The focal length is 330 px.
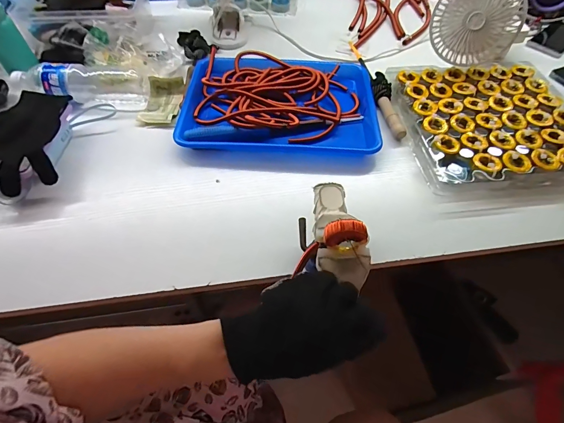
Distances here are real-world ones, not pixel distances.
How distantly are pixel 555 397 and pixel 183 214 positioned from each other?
1.114m

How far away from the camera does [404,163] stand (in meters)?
0.529

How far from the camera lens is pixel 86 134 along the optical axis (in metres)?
0.549

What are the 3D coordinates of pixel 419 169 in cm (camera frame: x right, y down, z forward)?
(21.8, -6.7, 51.8)

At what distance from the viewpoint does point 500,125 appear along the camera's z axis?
0.525 m

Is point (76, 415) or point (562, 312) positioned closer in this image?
point (76, 415)

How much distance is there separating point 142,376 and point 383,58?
730mm

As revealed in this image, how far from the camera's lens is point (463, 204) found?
0.490 meters

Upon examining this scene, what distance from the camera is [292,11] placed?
83.1 centimetres

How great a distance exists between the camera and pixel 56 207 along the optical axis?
47.5 cm

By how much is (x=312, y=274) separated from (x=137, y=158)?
38.3 cm

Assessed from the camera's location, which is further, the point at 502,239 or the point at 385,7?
the point at 385,7

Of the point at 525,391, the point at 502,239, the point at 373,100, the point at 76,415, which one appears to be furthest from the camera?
the point at 525,391

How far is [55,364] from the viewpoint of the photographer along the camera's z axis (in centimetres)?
25.0

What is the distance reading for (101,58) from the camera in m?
0.618

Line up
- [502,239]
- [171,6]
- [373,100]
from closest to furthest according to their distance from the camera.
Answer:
[502,239] → [373,100] → [171,6]

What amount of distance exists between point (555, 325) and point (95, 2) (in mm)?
1734

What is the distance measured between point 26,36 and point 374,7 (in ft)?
2.627

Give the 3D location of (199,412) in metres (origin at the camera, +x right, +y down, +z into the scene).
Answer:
(-0.109, 0.266, 0.431)

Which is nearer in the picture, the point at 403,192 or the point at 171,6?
the point at 403,192

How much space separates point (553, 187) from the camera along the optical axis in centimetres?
48.8

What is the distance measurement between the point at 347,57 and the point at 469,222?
0.451 metres

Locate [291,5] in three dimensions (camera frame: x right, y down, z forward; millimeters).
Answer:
(25, -534, 844)
